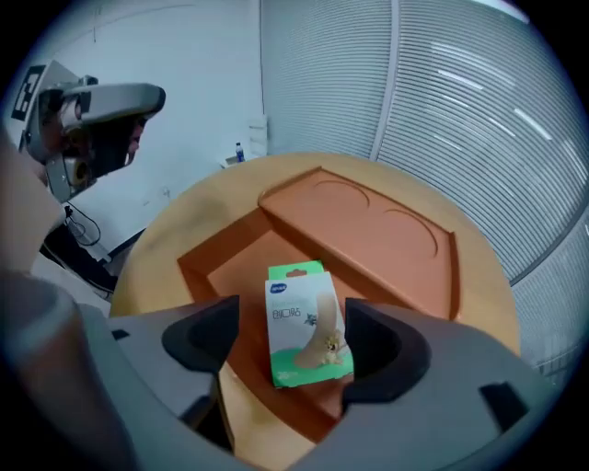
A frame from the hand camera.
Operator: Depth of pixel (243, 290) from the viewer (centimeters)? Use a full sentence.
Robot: The distance from the camera to pixel (243, 290) is 15.6 cm.
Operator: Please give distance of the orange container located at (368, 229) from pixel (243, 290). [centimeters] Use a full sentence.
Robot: Taking depth into account, the orange container located at (368, 229) and pixel (243, 290) are 16.3 cm apart.
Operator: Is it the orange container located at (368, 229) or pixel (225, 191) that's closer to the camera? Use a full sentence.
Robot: Looking at the orange container located at (368, 229) and pixel (225, 191), the camera sits closer to the orange container located at (368, 229).
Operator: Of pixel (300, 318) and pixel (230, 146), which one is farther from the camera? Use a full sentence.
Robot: Of the pair pixel (230, 146) and pixel (300, 318), the one farther out is pixel (230, 146).
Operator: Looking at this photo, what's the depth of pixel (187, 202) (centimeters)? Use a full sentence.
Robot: Pixel (187, 202) lies at roughly 29.0 cm from the camera.
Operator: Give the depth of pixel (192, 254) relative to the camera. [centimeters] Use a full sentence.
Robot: The z-distance from the camera to pixel (192, 254) is 13.4 cm.
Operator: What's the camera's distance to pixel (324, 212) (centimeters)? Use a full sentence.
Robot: Pixel (324, 212) has a depth from the camera of 16.1 cm.
